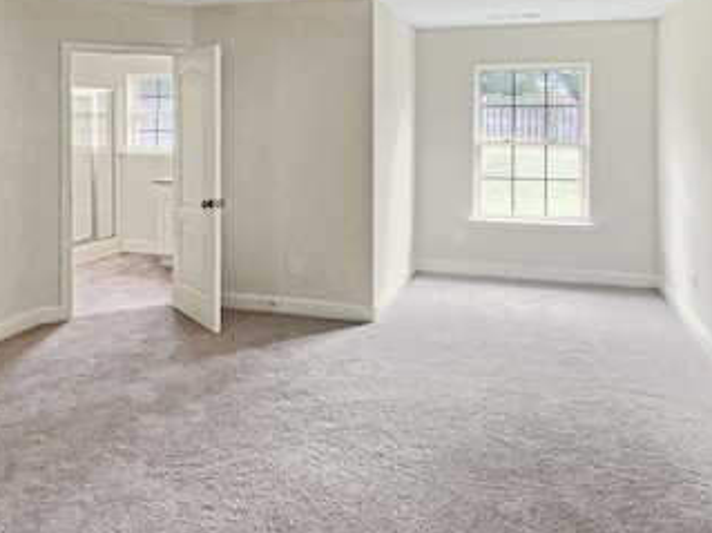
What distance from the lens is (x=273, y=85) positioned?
234 inches

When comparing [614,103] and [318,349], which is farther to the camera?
[614,103]

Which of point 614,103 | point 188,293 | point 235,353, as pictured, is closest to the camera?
point 235,353

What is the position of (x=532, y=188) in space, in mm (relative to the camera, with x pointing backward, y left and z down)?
(-7715, -1663, -733)

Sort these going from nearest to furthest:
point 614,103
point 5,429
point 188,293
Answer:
point 5,429 → point 188,293 → point 614,103

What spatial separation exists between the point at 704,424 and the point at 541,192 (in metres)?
4.10

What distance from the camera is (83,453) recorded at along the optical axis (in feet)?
10.9

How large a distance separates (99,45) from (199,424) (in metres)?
3.21

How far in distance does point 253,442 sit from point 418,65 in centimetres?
509

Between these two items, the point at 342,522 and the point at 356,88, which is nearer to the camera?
the point at 342,522

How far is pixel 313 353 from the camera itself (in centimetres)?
497

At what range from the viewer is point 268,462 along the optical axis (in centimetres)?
328

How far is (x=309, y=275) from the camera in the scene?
6020 millimetres

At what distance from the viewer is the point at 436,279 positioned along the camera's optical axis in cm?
754

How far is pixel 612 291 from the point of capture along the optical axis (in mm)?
7171

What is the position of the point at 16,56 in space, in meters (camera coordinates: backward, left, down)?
(-5.20, 2.26, -1.39)

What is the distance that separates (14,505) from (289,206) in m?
3.53

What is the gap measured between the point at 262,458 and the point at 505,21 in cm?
506

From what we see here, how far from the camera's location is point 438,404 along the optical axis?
13.4ft

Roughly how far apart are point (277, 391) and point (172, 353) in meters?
1.02

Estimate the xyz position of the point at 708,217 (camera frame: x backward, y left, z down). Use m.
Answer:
(-5.26, -2.25, -0.31)

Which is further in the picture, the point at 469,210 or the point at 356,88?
the point at 469,210

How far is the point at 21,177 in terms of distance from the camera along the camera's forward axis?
5316 millimetres
